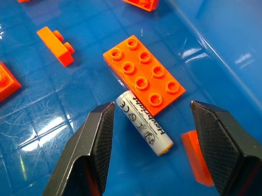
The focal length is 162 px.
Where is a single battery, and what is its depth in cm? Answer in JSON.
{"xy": [144, 123], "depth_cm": 10.6}
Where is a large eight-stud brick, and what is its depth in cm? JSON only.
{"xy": [144, 74], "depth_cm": 11.7}
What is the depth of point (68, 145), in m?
0.064
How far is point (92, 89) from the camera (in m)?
0.129
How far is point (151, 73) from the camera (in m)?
0.116
